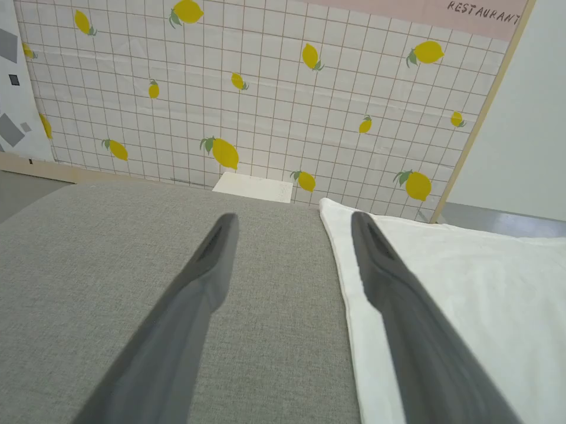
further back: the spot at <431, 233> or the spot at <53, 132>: The spot at <53, 132>.
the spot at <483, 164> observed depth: 100.2 cm.
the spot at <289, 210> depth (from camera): 38.9 cm.
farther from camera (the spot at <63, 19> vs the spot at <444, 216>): The spot at <444, 216>.
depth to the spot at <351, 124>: 80.4 cm.
